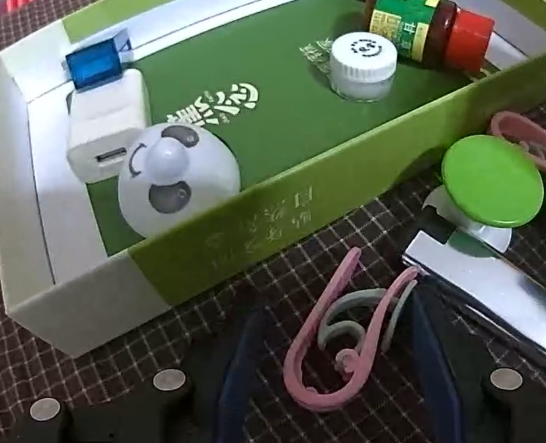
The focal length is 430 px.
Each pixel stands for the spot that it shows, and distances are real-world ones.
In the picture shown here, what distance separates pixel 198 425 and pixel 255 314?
0.04 metres

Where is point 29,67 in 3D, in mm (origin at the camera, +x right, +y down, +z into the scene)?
(-123, -72, 177)

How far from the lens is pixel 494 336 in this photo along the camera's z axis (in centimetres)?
11.5

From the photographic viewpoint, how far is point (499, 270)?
0.12 metres

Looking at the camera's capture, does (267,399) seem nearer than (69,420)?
No

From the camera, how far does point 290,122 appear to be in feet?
0.53

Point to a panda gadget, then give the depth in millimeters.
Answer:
(178, 177), 128 millimeters

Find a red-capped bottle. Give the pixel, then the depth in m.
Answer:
(425,24), 0.154 m

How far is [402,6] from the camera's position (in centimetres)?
15.7

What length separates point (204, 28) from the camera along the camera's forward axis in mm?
203

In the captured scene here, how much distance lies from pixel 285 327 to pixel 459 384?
0.06 meters

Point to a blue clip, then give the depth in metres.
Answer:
(95, 62), 0.149 metres

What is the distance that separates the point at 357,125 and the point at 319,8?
9.0cm

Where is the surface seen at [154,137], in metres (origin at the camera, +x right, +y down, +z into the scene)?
(-0.039, -0.027, 0.134)

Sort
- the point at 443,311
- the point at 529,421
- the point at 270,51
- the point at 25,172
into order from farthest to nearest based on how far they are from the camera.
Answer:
the point at 270,51 > the point at 25,172 > the point at 443,311 > the point at 529,421

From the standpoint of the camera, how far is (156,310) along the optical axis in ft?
0.40

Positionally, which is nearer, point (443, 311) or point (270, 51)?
point (443, 311)

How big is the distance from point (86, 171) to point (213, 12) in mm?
114

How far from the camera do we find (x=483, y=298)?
113 mm

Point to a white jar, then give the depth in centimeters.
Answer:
(361, 62), 15.2 centimeters

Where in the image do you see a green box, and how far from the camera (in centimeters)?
[356,195], 13.1 centimeters

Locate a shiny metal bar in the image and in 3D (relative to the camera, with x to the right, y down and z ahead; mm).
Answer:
[509,306], at (69, 27, 111)

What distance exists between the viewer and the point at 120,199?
5.04 inches
